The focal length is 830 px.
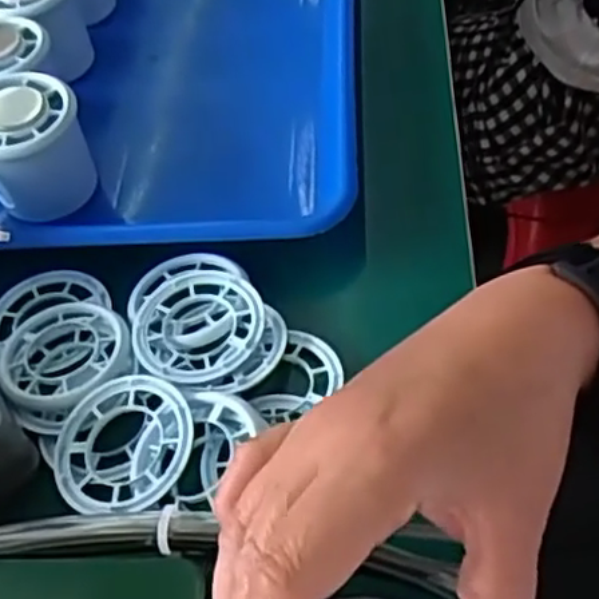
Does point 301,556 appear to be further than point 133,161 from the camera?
No

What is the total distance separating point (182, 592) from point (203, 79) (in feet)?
1.04

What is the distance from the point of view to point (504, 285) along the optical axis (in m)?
0.28

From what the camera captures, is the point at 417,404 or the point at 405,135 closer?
the point at 417,404

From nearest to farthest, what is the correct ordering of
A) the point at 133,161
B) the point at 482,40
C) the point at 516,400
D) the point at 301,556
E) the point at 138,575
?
1. the point at 301,556
2. the point at 516,400
3. the point at 138,575
4. the point at 133,161
5. the point at 482,40

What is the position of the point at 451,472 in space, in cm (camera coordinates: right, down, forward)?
(4.1, 4.6, 22.6)

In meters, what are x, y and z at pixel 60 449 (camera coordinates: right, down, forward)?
(-0.095, 0.060, 0.344)

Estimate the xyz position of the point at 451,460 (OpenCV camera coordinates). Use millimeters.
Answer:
(41, 43, 227)

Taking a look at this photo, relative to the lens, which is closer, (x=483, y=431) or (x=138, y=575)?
(x=483, y=431)

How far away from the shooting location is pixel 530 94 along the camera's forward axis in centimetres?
77.4

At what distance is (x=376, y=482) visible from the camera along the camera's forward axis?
0.22 m

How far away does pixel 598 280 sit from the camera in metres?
0.28

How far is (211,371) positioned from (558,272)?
15.0cm

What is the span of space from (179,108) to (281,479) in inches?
11.50

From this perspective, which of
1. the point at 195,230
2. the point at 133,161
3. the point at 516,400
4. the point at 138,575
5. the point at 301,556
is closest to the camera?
the point at 301,556

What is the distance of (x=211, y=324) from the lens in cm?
37.5

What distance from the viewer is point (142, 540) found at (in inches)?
11.18

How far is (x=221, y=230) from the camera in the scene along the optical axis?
0.39 meters

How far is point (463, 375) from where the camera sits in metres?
0.24

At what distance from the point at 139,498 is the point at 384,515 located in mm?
135

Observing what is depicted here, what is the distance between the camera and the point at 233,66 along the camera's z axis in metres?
0.51

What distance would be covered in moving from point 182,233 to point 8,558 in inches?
6.30
